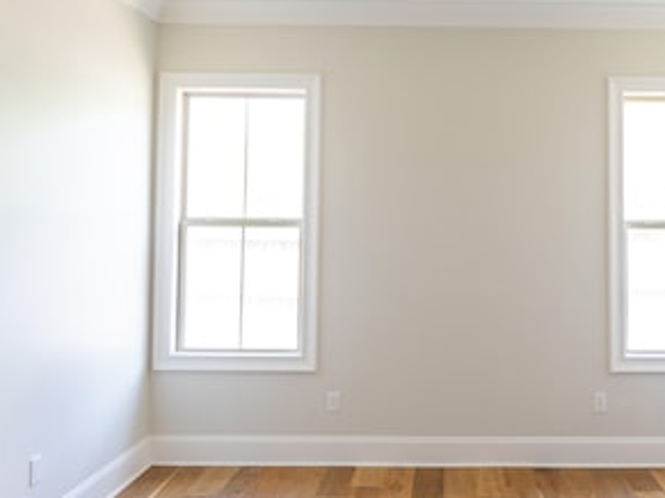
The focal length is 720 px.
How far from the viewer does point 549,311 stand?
4.12 meters

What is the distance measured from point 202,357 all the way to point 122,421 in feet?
1.69

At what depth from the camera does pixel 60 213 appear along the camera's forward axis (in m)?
3.56

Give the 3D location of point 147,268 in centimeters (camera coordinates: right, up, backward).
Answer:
(-102, -9, -448)

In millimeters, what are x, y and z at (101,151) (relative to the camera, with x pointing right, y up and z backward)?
(-1123, 506, -3899)

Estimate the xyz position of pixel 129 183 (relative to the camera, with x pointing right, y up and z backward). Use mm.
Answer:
(-1067, 372, -4203)

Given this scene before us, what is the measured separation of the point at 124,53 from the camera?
4083mm

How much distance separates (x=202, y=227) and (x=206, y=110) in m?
0.70

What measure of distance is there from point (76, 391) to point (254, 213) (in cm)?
133

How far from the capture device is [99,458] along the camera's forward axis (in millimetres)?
4037

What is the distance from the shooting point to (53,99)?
11.3ft

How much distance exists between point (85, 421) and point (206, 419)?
0.80 meters

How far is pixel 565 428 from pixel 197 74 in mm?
3008

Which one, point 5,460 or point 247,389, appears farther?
point 247,389

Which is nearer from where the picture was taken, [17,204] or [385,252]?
[17,204]

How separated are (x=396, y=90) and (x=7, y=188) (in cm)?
206

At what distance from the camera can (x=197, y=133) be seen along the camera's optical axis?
4539mm

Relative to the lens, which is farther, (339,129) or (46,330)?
(339,129)

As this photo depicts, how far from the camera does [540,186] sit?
409 cm

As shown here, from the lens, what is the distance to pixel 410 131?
4.21 m

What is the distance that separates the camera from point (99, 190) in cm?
389
